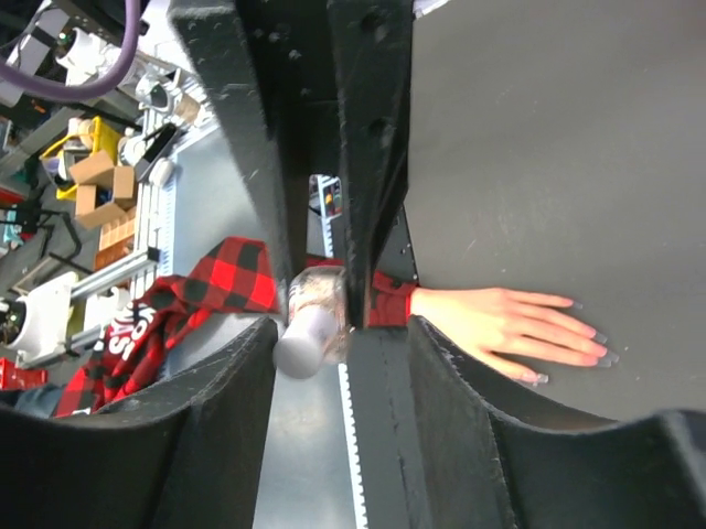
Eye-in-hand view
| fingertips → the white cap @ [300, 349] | 22 millimetres |
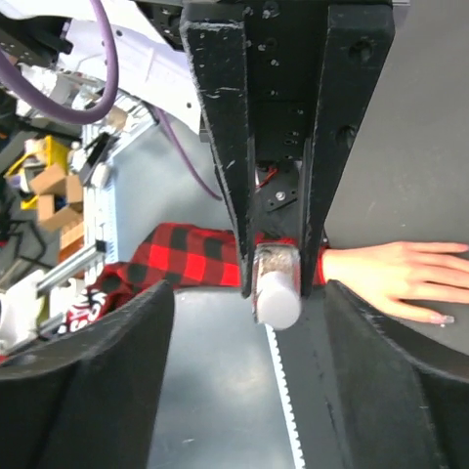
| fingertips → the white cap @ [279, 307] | 14 millimetres |
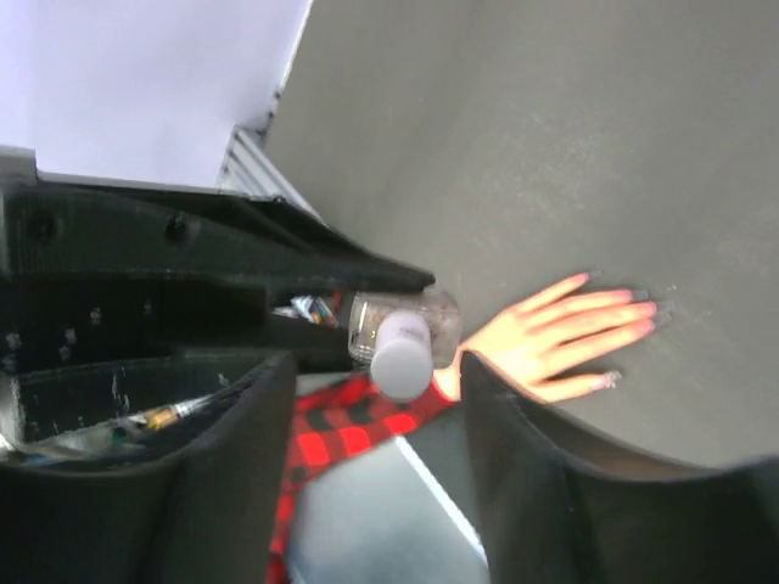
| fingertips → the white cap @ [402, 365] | 31 millimetres |
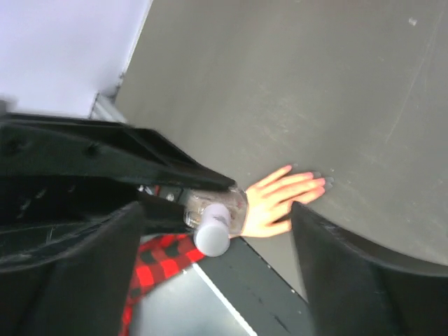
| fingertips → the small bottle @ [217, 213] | 15 millimetres |
